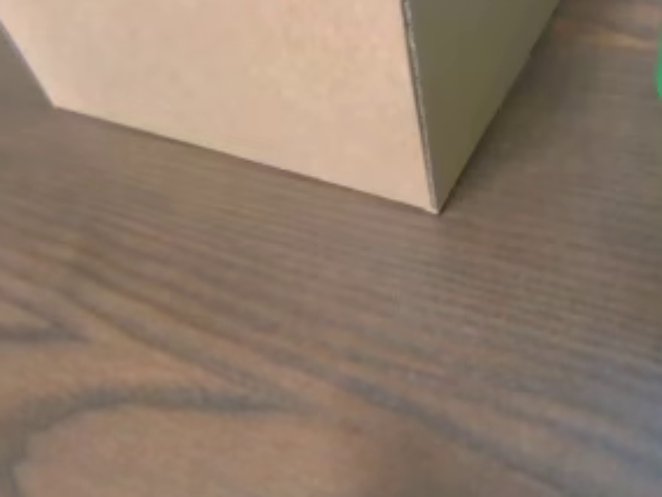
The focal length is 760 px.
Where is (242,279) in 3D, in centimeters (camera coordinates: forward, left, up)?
(26.1, 3.1, -1.1)

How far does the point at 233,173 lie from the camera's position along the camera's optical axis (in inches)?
11.58

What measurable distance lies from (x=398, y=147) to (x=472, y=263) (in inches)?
1.75

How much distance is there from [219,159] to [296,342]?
0.10 metres

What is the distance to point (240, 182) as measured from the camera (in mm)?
290

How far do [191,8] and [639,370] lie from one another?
174 mm

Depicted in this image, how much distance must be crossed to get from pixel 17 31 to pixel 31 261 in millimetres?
96

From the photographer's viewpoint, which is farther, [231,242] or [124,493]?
[231,242]

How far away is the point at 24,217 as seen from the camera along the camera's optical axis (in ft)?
0.99

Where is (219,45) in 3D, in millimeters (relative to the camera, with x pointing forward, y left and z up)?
(251, 37, 67)

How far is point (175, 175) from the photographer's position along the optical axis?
0.983 feet

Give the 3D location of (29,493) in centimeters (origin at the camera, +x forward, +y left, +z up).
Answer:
(22.7, 9.4, -7.6)

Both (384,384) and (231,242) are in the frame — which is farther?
(231,242)

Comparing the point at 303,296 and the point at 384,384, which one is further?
the point at 303,296

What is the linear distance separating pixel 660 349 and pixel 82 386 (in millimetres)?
180

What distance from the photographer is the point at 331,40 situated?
21.9 cm

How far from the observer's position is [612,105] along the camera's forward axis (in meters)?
0.28

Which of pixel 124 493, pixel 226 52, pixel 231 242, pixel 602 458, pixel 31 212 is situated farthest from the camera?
pixel 31 212

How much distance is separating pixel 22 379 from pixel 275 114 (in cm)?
12.7

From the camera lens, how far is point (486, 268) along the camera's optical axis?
24.3 centimetres

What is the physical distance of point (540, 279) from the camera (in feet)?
0.78

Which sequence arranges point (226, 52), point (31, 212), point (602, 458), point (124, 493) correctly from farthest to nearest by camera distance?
point (31, 212), point (226, 52), point (124, 493), point (602, 458)

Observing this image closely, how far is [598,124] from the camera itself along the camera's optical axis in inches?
10.67
